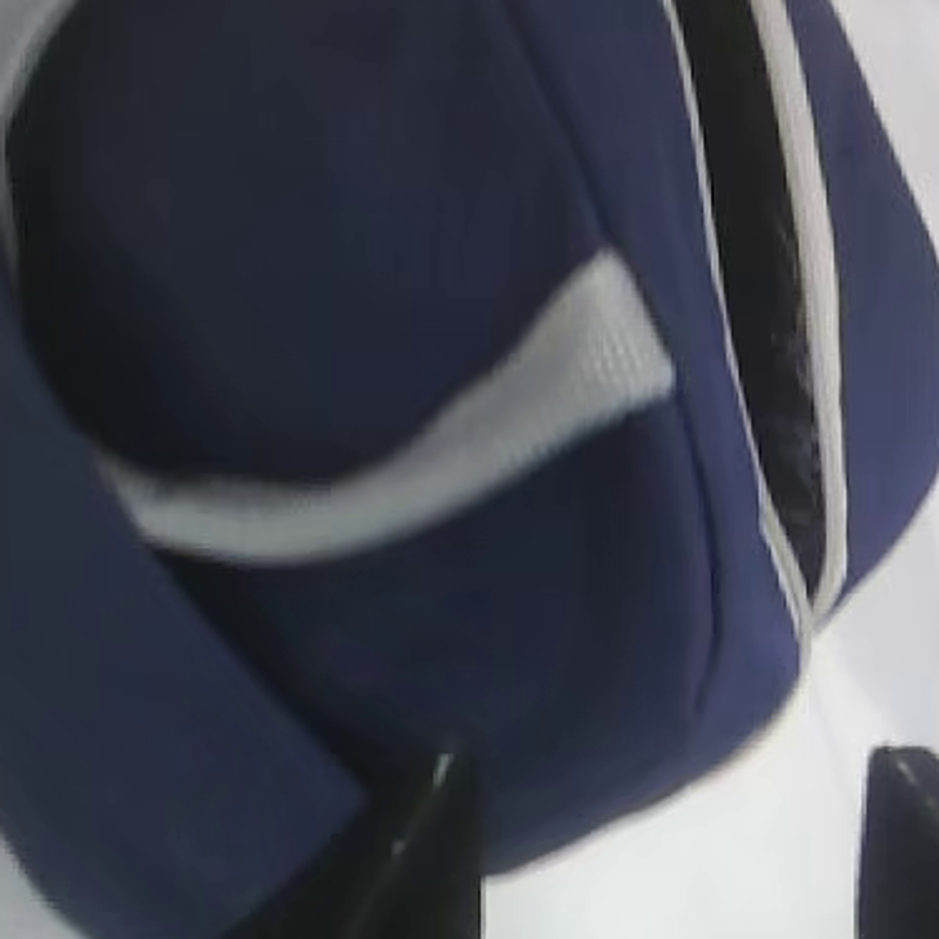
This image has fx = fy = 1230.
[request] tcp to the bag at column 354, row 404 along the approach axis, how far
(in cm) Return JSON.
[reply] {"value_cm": 7.4}
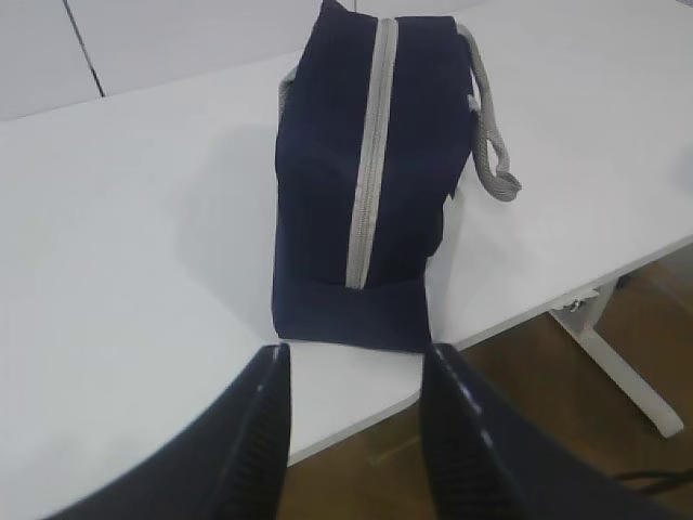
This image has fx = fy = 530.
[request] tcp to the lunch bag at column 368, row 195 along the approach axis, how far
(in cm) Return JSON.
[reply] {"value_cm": 22.3}
